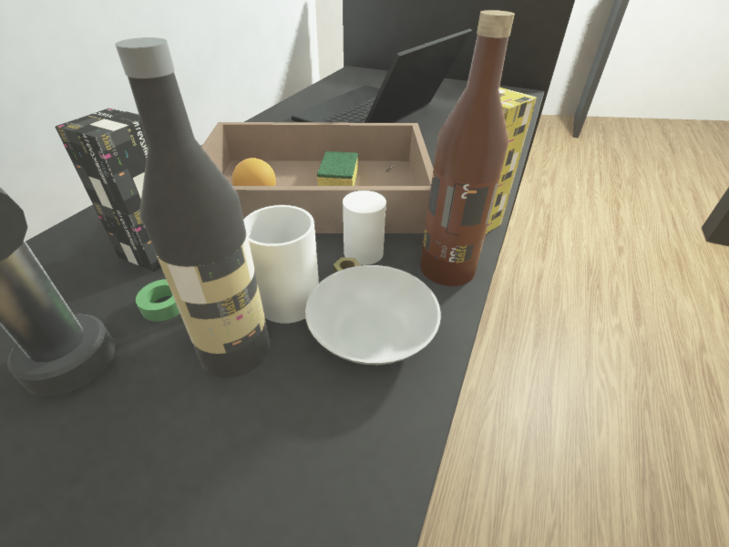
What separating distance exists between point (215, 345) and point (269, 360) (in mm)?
69

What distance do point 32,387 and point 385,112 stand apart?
2.538ft

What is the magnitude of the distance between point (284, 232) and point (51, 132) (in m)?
0.531

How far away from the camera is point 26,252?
34.1cm

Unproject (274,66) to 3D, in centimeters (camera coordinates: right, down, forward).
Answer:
(-27.1, -62.5, 120.9)

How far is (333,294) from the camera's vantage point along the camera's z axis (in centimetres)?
48.5

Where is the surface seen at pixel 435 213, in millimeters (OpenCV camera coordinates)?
(84, -71, 480)

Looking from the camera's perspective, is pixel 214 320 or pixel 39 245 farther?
pixel 39 245

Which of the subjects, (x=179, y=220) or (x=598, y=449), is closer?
(x=179, y=220)

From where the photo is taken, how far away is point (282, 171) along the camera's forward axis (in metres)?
0.766

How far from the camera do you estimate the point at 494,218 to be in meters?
0.614

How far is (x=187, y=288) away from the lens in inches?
13.25

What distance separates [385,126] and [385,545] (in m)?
0.667

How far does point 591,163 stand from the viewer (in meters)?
2.446

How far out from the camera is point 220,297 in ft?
1.144

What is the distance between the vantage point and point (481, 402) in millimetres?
1195

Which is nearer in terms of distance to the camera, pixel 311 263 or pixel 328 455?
pixel 328 455
